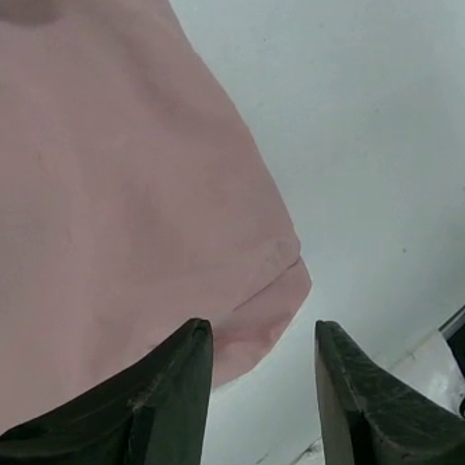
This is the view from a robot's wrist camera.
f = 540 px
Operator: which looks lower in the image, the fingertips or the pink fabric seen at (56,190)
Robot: the fingertips
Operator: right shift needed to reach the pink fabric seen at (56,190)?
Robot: no
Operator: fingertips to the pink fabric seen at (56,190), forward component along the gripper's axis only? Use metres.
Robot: roughly 0.126 m
